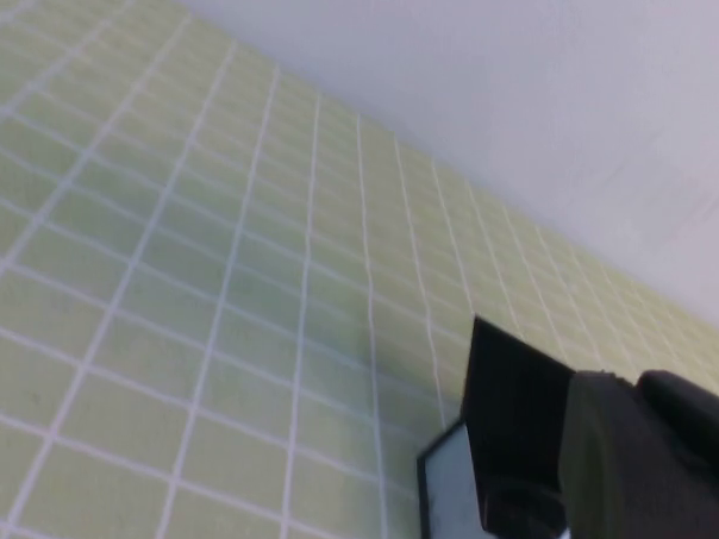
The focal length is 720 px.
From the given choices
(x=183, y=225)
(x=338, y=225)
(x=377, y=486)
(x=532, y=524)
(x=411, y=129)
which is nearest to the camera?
(x=532, y=524)

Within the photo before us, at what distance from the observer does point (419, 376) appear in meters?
0.434

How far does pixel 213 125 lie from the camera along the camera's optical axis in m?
0.547

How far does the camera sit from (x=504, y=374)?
360 mm

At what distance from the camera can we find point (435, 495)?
0.341m

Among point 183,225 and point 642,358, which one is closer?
point 183,225

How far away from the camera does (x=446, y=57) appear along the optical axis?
727 millimetres

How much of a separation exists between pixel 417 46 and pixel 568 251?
0.274m

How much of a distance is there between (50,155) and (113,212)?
0.166ft

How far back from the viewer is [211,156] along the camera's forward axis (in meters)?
0.507

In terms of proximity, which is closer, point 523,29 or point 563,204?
point 523,29

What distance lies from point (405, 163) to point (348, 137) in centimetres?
6.9

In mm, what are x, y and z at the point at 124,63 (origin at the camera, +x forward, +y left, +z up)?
(546, 177, 156)

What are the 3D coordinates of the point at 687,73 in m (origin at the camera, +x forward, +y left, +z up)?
(0.726, -0.326, 0.196)

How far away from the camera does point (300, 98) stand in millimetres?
703

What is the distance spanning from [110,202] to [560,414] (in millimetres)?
265

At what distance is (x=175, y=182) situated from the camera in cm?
45.3

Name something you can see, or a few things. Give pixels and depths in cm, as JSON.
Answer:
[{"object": "case", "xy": [512, 430], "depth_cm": 34.4}, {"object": "white wall", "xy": [548, 85], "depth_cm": 73.7}]
